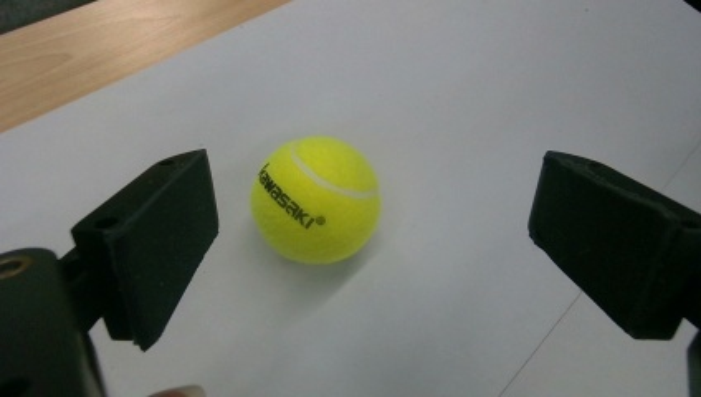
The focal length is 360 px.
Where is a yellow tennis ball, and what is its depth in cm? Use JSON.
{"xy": [316, 199], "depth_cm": 15.8}
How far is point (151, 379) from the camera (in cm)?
17.2
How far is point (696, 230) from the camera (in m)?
0.06
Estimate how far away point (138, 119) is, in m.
0.23
